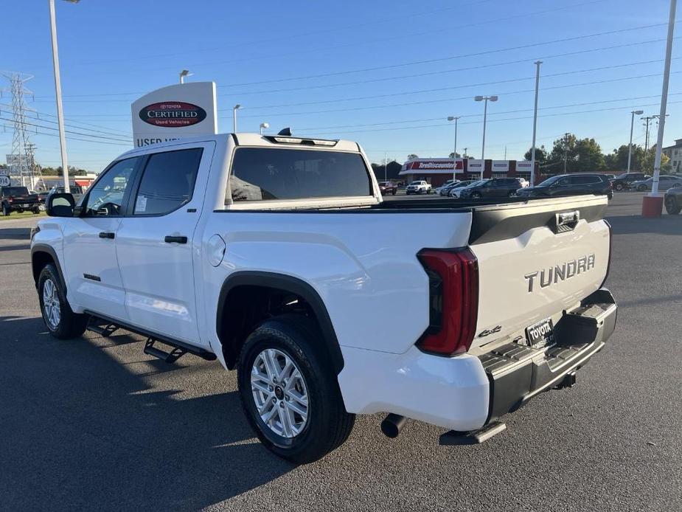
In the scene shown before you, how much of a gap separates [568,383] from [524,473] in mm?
588

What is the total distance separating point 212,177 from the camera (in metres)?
3.59

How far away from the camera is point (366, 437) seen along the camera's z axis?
3.38 meters

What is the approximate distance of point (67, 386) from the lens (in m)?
4.34

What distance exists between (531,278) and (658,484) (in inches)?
54.1

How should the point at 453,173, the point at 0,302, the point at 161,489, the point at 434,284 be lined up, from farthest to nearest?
1. the point at 453,173
2. the point at 0,302
3. the point at 161,489
4. the point at 434,284

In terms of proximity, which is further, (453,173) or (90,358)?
(453,173)

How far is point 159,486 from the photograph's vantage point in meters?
2.88

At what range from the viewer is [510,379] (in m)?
2.38

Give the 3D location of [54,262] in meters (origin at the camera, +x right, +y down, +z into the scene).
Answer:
(-3.04, 0.07, 5.37)

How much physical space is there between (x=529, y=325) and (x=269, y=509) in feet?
5.62

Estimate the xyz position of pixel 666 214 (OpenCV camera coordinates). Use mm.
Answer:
(13640, -1748, 21203)

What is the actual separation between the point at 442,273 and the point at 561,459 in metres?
1.69

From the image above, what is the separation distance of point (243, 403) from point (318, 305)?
1056 millimetres

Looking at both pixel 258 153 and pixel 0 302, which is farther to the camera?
pixel 0 302

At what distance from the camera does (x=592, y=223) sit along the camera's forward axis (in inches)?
132

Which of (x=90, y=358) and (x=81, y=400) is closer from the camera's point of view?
(x=81, y=400)

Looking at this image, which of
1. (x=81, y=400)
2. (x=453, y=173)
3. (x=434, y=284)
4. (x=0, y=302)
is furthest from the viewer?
(x=453, y=173)

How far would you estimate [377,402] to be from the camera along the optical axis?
252 cm

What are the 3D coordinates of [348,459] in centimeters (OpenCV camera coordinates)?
(5, 125, 312)

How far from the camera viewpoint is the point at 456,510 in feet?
8.56

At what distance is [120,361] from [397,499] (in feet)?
10.9

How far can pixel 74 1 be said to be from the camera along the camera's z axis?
17250 mm
